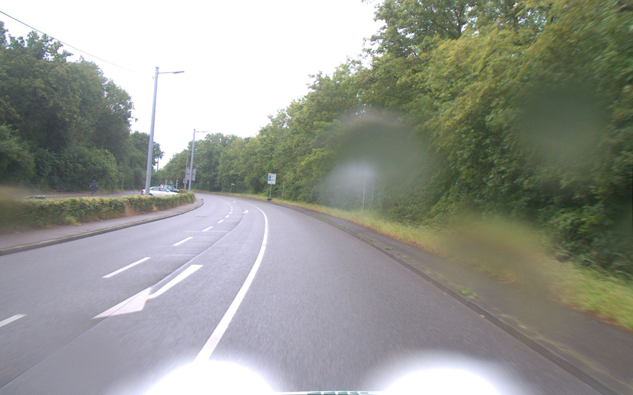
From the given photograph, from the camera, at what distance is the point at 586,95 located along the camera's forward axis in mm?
10168

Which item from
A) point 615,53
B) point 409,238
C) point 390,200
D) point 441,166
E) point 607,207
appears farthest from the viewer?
point 390,200

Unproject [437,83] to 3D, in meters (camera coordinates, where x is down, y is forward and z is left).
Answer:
(-4.06, 20.48, -4.45)

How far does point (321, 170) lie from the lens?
1881 inches

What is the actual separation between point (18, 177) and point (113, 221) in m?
41.1

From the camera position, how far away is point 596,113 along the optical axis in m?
10.7

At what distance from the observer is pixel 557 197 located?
11773mm

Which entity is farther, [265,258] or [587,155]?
[265,258]

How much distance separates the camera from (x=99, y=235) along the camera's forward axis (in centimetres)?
1767

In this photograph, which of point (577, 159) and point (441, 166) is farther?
point (441, 166)

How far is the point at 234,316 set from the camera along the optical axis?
22.1 feet

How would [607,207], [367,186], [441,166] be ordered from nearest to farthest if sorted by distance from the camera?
[607,207], [441,166], [367,186]

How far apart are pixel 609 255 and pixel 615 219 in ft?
2.28

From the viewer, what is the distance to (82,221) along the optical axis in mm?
20943

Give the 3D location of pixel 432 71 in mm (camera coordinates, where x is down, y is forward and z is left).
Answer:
(-4083, 18529, -3858)

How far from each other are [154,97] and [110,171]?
44381mm

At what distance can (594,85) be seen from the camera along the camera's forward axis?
10167 millimetres

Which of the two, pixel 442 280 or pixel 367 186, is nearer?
pixel 442 280

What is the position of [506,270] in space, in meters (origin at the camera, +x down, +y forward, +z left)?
(1.34, 9.87, -3.42)

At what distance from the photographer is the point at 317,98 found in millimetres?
52606

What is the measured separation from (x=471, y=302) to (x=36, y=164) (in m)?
63.0

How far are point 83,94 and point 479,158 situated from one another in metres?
58.8

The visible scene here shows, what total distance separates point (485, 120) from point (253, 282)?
8120mm
